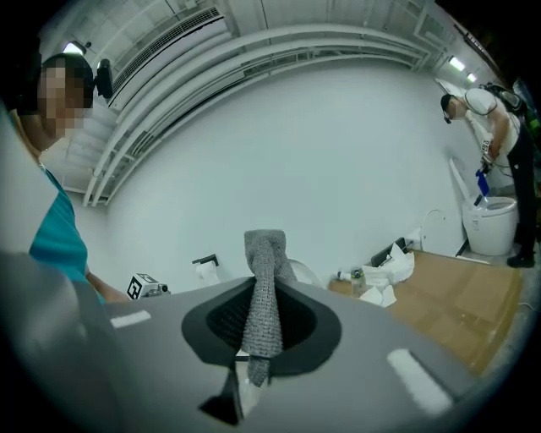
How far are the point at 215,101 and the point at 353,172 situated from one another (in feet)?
4.578

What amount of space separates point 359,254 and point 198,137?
65.43 inches

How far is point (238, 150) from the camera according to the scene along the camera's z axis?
0.941m

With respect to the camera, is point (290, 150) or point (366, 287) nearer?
point (366, 287)

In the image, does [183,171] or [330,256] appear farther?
[183,171]

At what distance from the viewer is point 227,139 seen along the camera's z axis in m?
0.975

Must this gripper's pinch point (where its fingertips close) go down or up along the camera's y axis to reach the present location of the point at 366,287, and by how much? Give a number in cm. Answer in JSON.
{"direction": "down", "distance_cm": 27.7}

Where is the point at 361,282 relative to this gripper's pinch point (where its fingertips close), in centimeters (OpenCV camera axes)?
(40.9, 24.5, 33.9)

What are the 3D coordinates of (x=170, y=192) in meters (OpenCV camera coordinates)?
(-0.952, -0.203, 1.055)

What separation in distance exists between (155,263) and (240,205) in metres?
1.146

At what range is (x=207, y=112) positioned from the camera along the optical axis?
106.7 cm

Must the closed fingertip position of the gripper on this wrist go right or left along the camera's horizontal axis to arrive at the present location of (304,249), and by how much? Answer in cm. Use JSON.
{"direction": "right", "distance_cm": 23.8}

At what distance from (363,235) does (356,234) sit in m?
0.050

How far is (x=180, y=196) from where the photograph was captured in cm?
102.0

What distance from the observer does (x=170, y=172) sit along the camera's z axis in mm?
1079

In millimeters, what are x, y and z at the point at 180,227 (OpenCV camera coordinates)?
(-774, 128, 992)

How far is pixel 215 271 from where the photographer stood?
79.6 cm

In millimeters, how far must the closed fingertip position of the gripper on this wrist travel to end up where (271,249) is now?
24

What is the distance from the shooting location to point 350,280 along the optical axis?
0.635 metres

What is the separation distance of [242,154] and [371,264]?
117.1 cm

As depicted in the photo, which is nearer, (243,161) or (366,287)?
(366,287)

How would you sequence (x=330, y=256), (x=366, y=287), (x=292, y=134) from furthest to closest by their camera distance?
(x=292, y=134)
(x=330, y=256)
(x=366, y=287)

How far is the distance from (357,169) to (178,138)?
1.714 metres

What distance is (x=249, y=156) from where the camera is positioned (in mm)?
918

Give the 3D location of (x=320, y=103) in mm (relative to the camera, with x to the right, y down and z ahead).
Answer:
(447, -942, 853)

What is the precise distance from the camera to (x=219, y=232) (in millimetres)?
913

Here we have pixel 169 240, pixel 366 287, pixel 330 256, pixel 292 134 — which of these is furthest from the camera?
pixel 169 240
